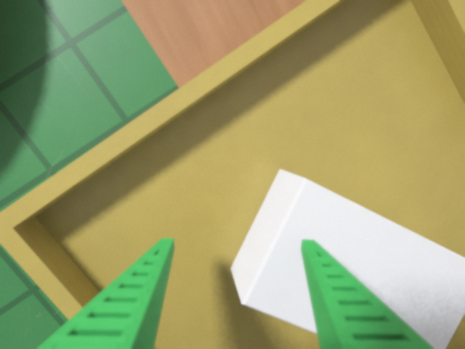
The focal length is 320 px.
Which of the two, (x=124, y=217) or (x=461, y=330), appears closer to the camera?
(x=124, y=217)

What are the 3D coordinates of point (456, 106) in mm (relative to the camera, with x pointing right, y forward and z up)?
(102, 147, 31)

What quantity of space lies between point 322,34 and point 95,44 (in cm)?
9.2

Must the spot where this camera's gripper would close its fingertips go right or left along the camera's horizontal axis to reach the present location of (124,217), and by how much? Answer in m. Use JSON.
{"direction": "left", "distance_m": 0.046}

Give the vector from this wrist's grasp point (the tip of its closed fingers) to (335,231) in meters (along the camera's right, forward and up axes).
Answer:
(0.034, 0.004, 0.003)

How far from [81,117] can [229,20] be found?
0.236ft

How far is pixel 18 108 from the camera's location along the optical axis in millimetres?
126

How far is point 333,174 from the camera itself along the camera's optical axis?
0.471ft

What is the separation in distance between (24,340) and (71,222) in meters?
0.056

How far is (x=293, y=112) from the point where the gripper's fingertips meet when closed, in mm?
63

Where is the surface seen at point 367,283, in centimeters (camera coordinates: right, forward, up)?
(4.9, 11.6, -3.9)

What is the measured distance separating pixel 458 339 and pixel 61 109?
0.214 meters

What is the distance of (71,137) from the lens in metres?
0.130

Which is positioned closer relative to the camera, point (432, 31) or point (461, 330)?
point (432, 31)

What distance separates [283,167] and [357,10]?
2.88 inches

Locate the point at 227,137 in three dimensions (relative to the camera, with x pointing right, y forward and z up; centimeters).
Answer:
(-0.2, 13.5, 1.6)

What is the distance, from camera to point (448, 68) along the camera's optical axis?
143mm

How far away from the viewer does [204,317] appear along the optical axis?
0.143 m

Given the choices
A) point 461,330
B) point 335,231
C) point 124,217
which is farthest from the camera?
point 461,330

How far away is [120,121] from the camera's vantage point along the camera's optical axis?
13.2 cm

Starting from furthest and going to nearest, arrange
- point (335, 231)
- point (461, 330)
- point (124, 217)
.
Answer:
point (461, 330), point (124, 217), point (335, 231)

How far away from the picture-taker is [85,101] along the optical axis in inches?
5.08

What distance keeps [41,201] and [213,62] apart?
84 millimetres

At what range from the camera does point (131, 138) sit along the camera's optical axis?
4.51 inches

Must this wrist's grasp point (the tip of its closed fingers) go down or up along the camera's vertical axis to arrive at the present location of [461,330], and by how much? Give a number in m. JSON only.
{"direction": "down", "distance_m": 0.056}

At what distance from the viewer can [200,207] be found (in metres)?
0.137
